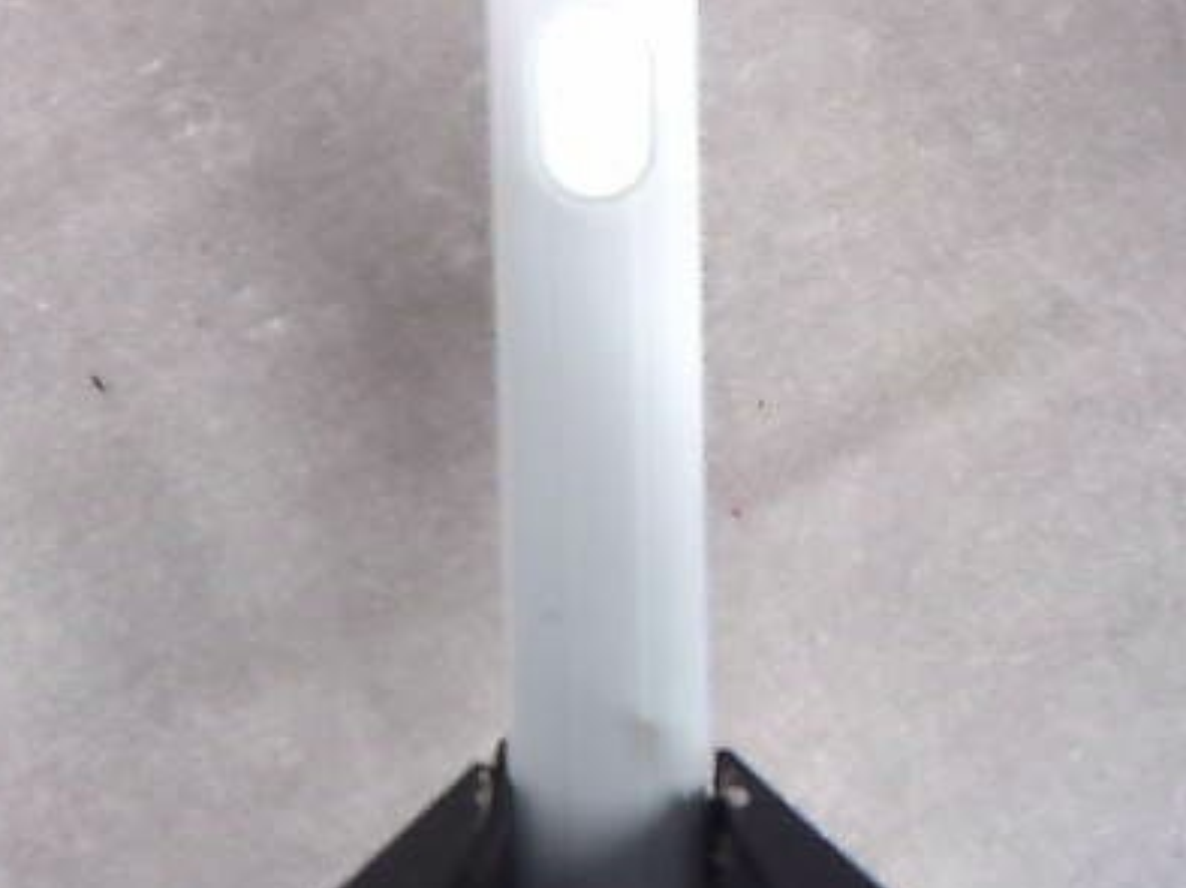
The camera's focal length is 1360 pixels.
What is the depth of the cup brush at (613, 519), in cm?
11.4
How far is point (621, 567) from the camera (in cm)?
11.5
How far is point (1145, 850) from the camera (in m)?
0.313
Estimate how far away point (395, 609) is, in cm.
32.4
